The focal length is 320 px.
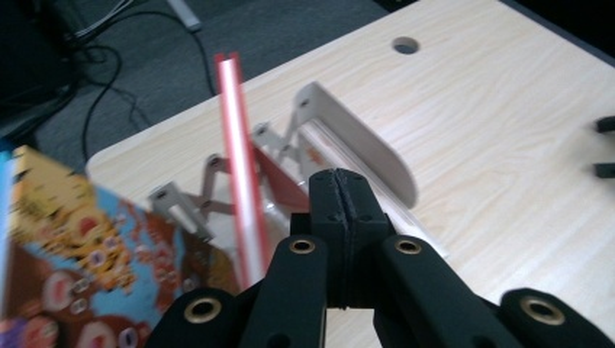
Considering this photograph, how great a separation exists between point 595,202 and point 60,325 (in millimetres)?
562

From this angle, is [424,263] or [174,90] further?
[174,90]

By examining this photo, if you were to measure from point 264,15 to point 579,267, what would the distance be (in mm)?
1691

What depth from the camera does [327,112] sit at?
0.987 ft

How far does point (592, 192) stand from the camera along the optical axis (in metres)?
0.42

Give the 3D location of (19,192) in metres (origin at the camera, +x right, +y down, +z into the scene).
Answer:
(-0.129, 0.009, 0.140)

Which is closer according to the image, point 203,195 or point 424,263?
point 424,263

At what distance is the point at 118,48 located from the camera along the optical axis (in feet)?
5.03

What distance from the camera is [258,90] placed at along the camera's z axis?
1.689 feet

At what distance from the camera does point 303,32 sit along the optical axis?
1.58m

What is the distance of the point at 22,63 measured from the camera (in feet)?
3.96

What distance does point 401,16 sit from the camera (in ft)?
2.01

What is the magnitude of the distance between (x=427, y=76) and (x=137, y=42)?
1540mm

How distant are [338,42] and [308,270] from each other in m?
0.58

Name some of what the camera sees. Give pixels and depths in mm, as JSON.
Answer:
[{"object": "rack", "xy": [356, 137], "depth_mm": 281}]

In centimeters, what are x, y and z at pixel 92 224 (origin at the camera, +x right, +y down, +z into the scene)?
(-12.0, 2.8, 17.5)

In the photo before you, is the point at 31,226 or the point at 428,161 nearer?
the point at 31,226

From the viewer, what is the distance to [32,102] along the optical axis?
1.32 metres
